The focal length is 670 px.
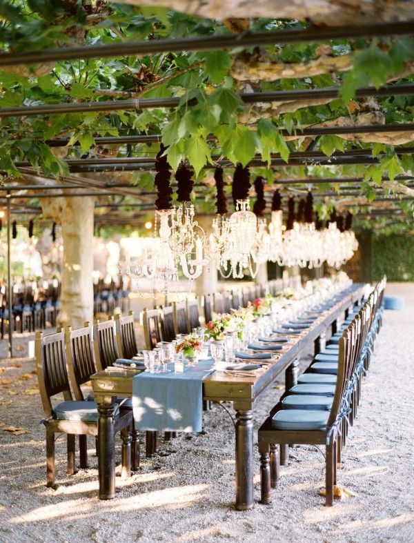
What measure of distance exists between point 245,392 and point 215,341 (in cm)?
120

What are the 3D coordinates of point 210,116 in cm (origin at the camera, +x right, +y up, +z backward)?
(1, 68, -294)

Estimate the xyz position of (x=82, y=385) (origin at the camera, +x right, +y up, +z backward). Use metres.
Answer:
(-1.53, -1.40, -8.19)

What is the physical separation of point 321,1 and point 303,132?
2.33 m

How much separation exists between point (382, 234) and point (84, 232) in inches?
811

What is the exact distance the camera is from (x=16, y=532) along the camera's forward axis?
377 centimetres

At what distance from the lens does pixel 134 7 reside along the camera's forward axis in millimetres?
2852

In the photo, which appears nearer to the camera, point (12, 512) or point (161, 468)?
point (12, 512)

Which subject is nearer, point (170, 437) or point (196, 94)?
point (196, 94)

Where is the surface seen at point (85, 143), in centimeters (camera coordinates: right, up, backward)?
(-82, 87, -454)

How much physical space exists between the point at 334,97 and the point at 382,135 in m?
1.17

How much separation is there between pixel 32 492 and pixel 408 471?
8.55 feet

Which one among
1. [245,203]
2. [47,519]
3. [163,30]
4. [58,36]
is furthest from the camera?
[245,203]

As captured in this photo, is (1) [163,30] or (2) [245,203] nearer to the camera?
(1) [163,30]

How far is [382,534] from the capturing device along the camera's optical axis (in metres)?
3.69

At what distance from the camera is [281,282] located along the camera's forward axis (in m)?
15.1

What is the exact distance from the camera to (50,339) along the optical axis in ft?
15.7

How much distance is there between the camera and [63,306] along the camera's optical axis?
9.27 metres

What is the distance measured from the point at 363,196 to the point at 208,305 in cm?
396

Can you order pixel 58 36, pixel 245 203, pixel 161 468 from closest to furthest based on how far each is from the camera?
1. pixel 58 36
2. pixel 161 468
3. pixel 245 203

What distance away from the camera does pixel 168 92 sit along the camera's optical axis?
3.91m

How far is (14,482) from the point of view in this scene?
4.57 metres

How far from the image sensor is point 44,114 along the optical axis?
12.1 ft
